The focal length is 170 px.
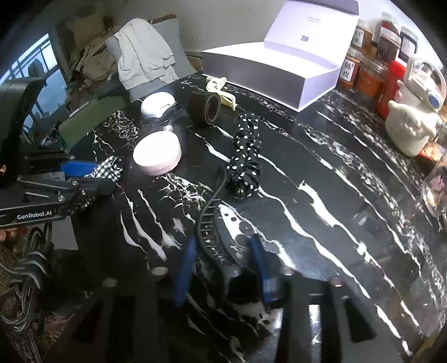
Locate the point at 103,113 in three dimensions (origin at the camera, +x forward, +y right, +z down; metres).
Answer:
(0.719, -0.669, -0.453)

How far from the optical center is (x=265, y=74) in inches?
8.33

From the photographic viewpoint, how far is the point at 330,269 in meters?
0.11

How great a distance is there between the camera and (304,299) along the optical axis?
0.06m

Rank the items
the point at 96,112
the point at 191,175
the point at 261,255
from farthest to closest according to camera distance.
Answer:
the point at 96,112
the point at 191,175
the point at 261,255

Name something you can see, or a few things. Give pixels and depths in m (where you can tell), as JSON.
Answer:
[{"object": "white kettle", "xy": [413, 123]}, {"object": "dotted hair clip", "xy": [247, 156], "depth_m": 0.149}]

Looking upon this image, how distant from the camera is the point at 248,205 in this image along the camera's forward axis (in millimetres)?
146

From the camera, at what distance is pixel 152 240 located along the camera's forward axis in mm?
134

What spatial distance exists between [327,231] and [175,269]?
131 mm

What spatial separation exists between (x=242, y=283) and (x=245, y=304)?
0.02 m

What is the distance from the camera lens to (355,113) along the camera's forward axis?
22.8cm

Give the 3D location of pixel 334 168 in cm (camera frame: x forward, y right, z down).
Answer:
(16.2, 12.7, -2.8)

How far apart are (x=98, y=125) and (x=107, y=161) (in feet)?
0.56

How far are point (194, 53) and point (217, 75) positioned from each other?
2.826 feet

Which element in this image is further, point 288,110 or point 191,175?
point 288,110

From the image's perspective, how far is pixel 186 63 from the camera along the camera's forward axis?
0.78 meters

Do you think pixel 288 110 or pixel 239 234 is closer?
pixel 239 234

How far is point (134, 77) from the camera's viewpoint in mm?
630
